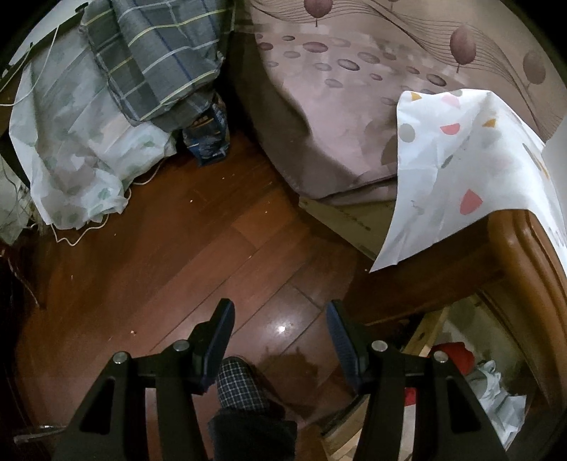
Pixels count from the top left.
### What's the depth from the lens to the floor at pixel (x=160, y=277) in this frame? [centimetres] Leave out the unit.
58.5

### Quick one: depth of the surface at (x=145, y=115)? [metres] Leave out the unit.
0.555

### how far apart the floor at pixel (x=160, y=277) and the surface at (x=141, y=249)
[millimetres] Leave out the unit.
139

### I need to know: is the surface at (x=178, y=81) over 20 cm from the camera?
yes

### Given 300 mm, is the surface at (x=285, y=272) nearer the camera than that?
no

